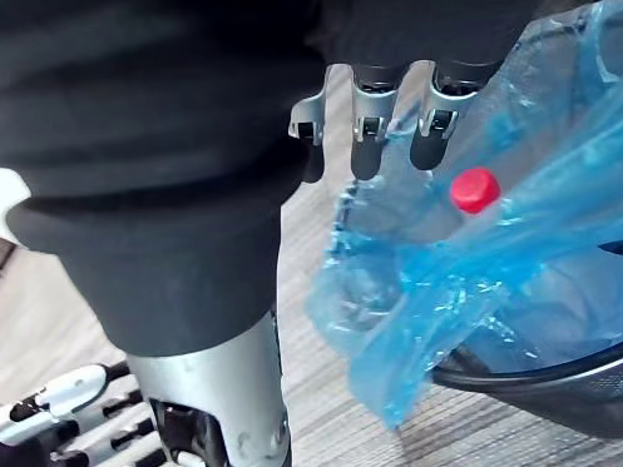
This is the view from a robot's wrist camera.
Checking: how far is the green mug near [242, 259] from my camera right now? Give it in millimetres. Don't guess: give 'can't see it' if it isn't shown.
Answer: can't see it
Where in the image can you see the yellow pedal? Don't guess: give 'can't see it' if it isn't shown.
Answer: can't see it
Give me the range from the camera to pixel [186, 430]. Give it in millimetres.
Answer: ~141 mm
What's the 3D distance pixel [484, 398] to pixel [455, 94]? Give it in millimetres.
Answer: ~400 mm
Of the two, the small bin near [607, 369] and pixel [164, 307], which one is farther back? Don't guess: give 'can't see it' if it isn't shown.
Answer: the small bin near [607, 369]
